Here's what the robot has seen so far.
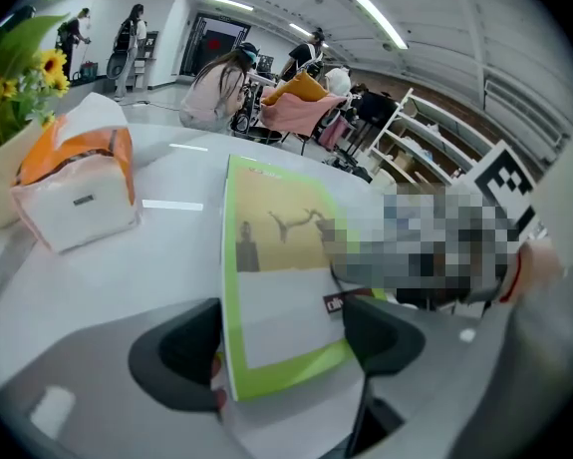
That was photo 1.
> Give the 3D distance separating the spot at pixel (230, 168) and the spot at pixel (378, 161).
Estimated: 336.6 centimeters.
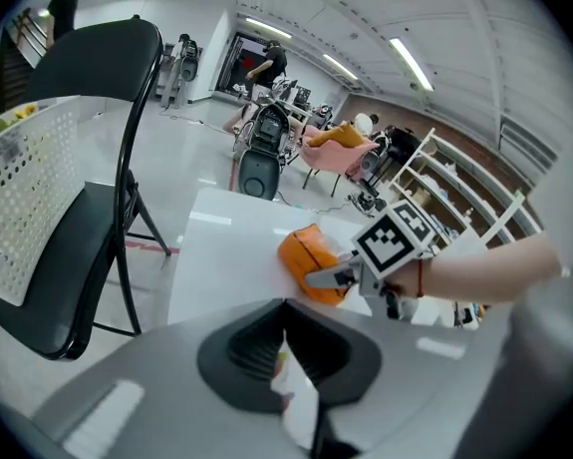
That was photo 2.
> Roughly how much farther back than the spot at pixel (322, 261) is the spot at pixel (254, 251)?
Depth difference is 4.0 centimeters.
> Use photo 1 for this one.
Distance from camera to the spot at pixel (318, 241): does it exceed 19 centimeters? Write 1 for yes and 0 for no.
0
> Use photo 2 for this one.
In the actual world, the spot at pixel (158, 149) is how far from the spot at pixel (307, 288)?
Best guess: 163.3 centimeters.
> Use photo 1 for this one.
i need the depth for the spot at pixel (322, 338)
Roughly 8.4 centimeters from the viewpoint.
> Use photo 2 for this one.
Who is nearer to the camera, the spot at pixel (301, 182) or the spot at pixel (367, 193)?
The spot at pixel (301, 182), by the look of it.
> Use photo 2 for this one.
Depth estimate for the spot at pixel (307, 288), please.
The spot at pixel (307, 288) sits about 26.9 centimeters away.
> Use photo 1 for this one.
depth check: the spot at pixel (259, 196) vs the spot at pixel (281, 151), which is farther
Probably the spot at pixel (281, 151).
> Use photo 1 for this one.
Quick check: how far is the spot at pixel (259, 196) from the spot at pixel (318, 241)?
Best guess: 6.2 centimeters.
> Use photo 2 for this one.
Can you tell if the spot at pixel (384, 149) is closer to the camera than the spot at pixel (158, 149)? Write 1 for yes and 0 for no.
0
